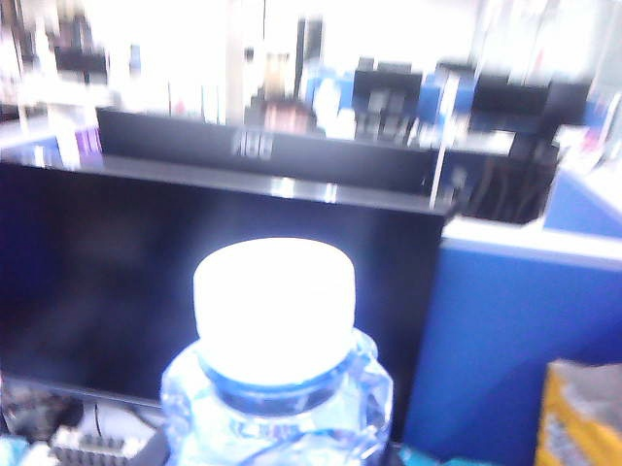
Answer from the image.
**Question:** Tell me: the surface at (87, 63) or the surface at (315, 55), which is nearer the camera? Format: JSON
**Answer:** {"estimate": "surface at (87, 63)"}

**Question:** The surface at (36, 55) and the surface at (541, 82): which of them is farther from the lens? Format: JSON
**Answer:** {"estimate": "surface at (36, 55)"}

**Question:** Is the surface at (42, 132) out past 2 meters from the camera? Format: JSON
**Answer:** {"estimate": false}

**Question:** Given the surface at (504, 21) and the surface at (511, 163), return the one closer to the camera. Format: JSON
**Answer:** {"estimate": "surface at (511, 163)"}

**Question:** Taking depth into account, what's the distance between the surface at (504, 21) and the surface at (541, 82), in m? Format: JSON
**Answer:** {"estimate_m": 1.13}

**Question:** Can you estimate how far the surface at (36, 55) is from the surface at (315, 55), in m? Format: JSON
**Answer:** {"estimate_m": 2.36}

